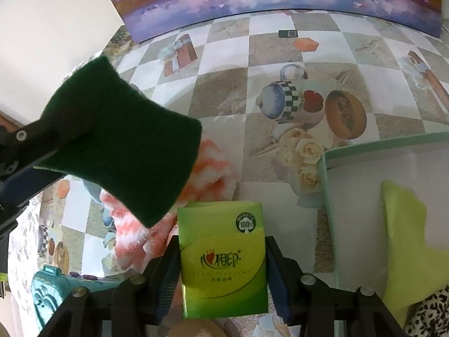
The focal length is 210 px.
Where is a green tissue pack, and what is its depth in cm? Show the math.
Location: (223, 258)
Opposite edges: (180, 261), (265, 257)
Apparent size = √((265 - 180)² + (261 - 257)²) = 85 px
Physical size ≈ 4.3 cm
Distance from the camera = focal length × physical size / apparent size = 210 × 4.3 / 85 = 10.6 cm
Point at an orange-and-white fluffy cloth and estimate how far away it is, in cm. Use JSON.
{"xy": [213, 168], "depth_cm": 13.6}
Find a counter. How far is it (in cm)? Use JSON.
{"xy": [223, 85], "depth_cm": 19.7}
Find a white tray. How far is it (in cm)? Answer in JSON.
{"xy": [367, 185], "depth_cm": 12.3}
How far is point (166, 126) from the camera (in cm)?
10.6
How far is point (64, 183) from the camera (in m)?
0.240
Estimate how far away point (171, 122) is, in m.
0.107
